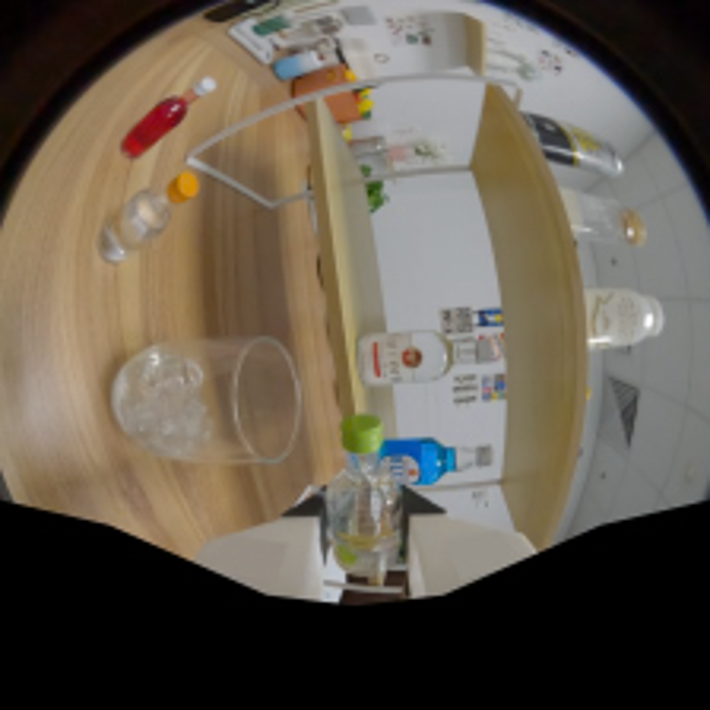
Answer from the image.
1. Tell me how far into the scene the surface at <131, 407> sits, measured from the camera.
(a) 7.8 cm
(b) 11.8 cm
b
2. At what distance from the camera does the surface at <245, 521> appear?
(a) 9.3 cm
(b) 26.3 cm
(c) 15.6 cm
b
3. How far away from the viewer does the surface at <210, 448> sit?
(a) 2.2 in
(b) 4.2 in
b
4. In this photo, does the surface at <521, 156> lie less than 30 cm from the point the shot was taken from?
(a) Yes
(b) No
a
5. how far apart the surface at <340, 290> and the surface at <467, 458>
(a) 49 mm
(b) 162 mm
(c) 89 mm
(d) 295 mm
b
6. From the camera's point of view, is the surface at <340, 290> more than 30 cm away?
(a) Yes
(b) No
b
